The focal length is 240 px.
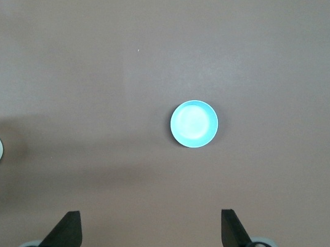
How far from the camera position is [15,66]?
61.9 cm

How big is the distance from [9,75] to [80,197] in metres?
0.375

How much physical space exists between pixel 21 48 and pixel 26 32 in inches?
1.68

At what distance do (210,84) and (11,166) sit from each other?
584 mm

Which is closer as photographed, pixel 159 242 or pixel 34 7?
pixel 34 7

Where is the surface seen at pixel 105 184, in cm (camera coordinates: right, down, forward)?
(-16.3, 16.7, 65.4)

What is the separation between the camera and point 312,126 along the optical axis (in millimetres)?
640

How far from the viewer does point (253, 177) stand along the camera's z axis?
65.4 cm

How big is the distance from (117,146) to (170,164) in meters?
0.153

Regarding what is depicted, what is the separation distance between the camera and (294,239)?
67.5 cm

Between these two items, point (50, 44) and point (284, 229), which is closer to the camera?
point (50, 44)

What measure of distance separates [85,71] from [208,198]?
18.84 inches

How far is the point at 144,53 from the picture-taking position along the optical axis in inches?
24.32

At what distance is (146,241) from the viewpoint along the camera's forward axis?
0.673 metres

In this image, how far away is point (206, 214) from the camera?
665mm

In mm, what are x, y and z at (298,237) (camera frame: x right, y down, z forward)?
(388, 331, 674)

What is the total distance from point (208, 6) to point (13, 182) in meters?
0.705

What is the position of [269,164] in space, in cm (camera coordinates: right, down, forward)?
(28.8, 11.3, 65.1)

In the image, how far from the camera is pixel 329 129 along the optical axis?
641 millimetres

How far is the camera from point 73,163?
0.648 metres
